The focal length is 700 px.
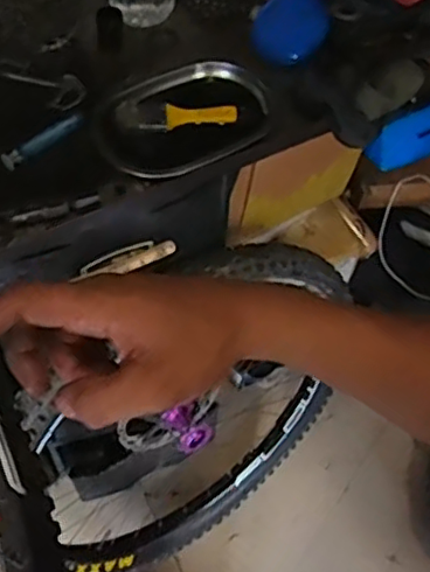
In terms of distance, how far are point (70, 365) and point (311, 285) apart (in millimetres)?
709

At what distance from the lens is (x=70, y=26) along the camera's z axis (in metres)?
0.887

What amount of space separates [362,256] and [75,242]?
67.4 centimetres

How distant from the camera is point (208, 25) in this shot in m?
0.942

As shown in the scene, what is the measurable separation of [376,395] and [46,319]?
7.97 inches

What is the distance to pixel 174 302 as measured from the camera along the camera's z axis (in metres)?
0.376

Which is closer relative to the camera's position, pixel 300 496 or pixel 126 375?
pixel 126 375

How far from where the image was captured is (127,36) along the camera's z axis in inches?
36.60

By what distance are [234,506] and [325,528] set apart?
0.187 m

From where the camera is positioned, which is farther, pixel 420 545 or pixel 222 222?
pixel 420 545

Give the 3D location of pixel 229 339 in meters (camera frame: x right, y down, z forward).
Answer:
(0.008, 0.028, 0.380)

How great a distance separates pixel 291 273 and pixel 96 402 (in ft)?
2.245

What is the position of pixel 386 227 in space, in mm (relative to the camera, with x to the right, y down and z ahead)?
(325, -114, 1345)

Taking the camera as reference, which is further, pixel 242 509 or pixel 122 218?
pixel 242 509

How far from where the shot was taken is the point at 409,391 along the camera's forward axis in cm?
42.6

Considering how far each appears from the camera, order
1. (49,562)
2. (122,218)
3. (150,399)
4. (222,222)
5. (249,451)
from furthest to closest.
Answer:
(249,451) > (222,222) > (122,218) > (49,562) > (150,399)

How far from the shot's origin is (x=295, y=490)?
57.46 inches

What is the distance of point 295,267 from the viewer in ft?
3.355

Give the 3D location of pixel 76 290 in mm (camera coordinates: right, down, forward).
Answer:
(-72, 2, 365)

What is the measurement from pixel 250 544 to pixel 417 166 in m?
0.791

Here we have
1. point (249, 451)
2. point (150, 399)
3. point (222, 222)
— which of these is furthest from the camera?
point (249, 451)

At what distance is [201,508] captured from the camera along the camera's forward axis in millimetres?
1404

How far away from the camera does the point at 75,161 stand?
78.8cm
